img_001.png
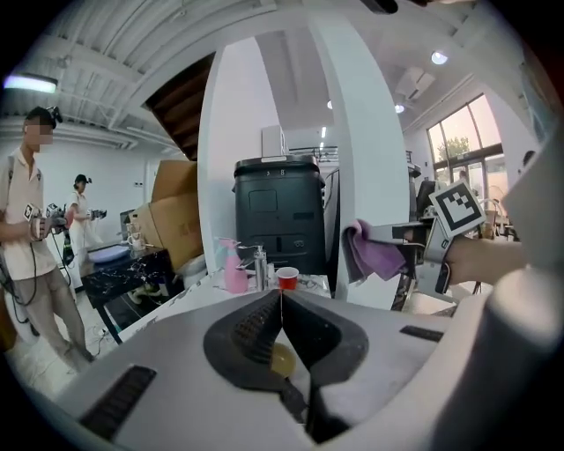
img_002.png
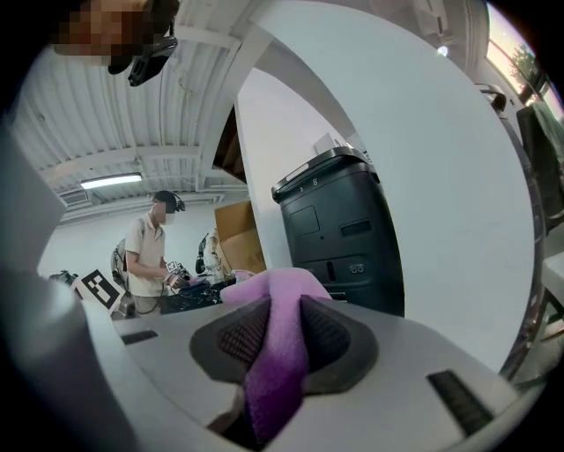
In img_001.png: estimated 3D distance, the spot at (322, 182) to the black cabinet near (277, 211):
33.7 cm
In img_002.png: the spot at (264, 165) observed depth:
102.9 cm
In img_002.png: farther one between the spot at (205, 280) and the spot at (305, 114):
The spot at (305, 114)
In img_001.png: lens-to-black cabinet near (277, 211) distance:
72.0 cm
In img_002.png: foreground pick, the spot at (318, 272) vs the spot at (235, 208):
The spot at (318, 272)
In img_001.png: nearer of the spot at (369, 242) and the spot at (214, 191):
The spot at (369, 242)
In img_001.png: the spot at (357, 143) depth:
36.5 cm
